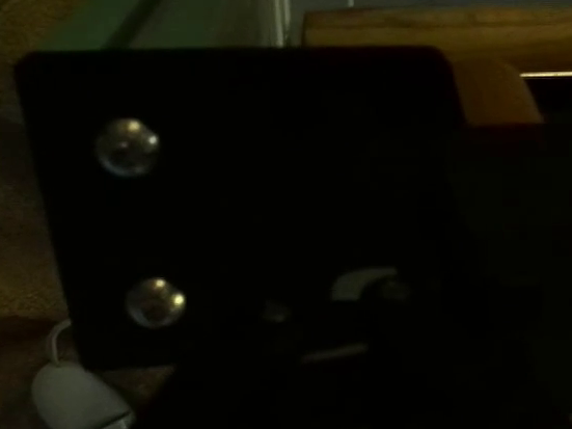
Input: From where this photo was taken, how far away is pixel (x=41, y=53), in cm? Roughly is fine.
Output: about 17 centimetres
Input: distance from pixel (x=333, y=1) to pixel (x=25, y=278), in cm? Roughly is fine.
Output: about 26 centimetres
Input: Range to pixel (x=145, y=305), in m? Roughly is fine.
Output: about 0.19 metres
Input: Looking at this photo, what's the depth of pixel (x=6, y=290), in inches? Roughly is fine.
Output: about 20 inches
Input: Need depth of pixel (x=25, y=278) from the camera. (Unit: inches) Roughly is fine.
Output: about 20 inches
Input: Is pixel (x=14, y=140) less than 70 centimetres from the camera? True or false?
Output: true
